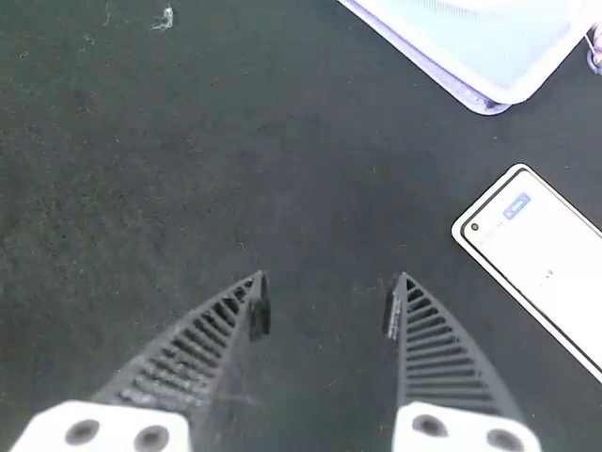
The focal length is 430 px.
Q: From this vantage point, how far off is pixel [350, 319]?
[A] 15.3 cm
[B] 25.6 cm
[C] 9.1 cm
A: [B] 25.6 cm
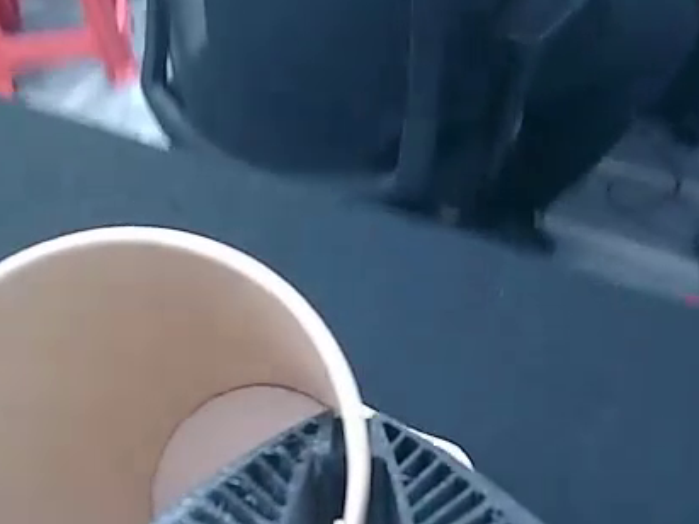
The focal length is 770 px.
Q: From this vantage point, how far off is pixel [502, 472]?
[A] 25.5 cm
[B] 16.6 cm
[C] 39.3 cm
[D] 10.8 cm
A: [C] 39.3 cm
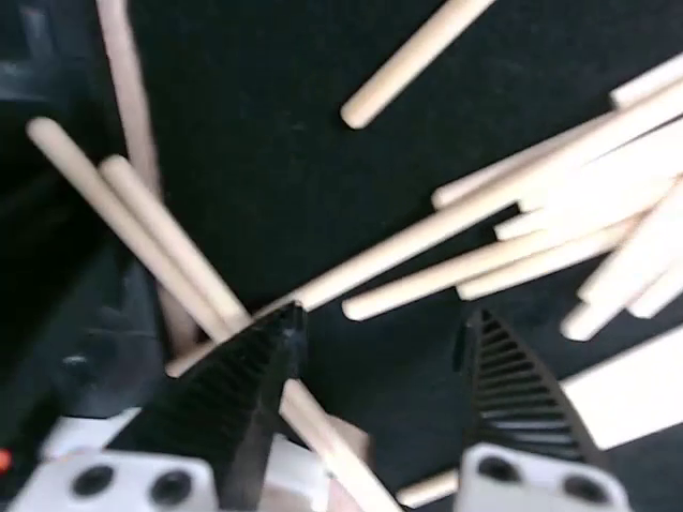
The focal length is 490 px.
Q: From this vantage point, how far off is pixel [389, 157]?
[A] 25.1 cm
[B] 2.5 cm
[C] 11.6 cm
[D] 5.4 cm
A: [C] 11.6 cm
